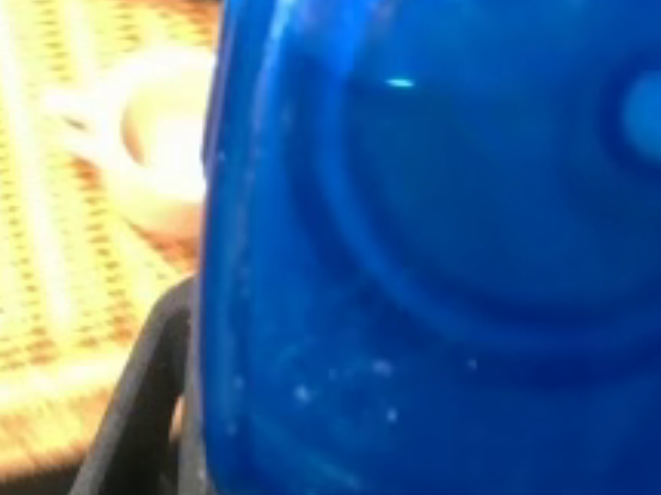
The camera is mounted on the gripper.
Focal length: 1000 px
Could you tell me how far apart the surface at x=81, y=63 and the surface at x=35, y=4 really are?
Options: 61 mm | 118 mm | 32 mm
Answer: 32 mm
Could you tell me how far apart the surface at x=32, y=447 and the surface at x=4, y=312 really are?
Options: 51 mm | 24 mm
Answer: 51 mm
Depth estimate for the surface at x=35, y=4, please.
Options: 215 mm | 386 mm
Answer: 386 mm
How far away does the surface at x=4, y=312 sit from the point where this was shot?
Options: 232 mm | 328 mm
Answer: 328 mm
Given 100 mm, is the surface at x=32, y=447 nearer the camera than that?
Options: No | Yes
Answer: No
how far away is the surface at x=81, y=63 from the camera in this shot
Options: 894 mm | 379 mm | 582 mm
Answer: 379 mm
